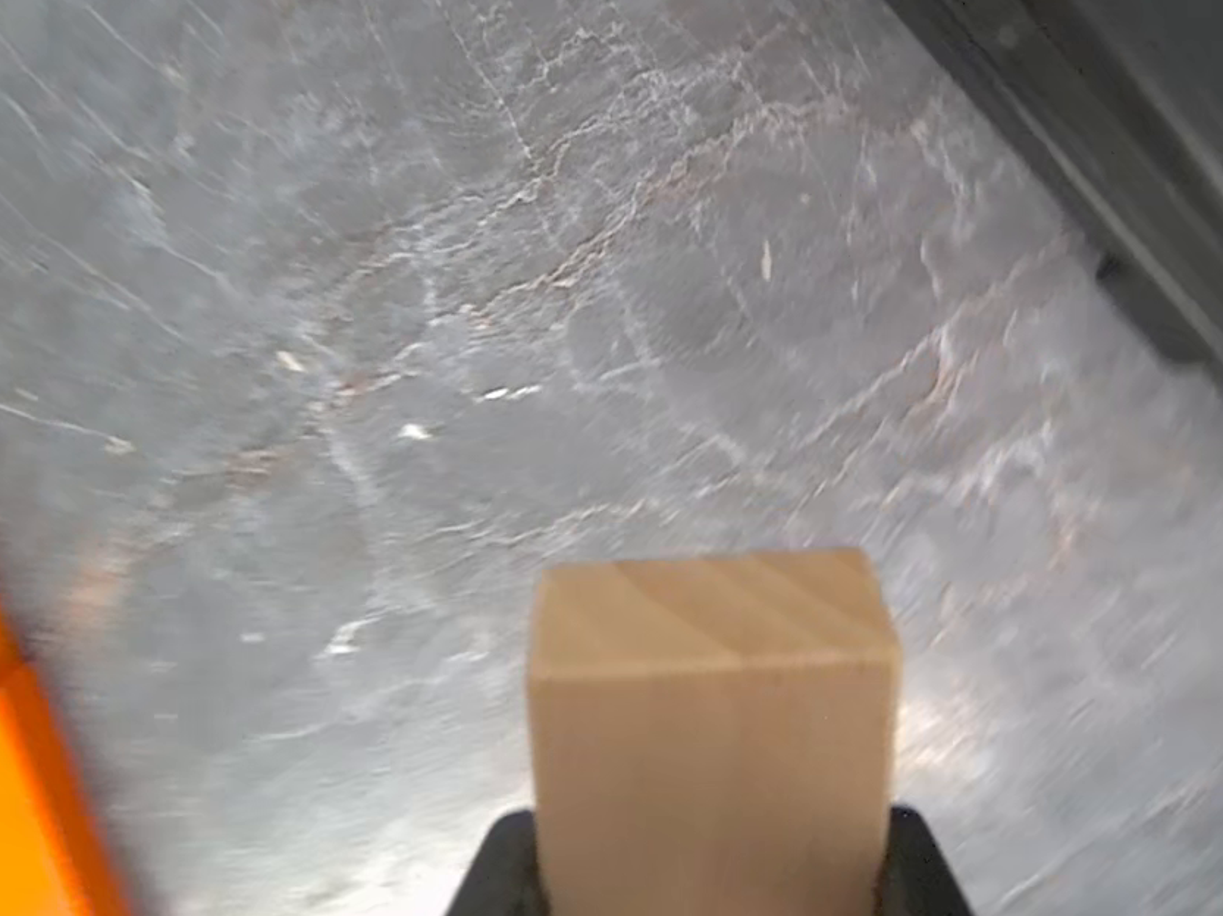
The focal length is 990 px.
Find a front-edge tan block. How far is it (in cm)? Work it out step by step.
Position in the image: (706, 673)
Edge pixels: (548, 894), (874, 894)
Size in the image = 874 - 548 = 326 px
True size ≈ 2.7 cm
Depth = focal length · true size / size in the image = 990 · 2.7 / 326 = 8.2 cm
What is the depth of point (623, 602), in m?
0.081
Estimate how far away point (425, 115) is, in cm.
22.1
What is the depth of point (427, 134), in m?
0.221
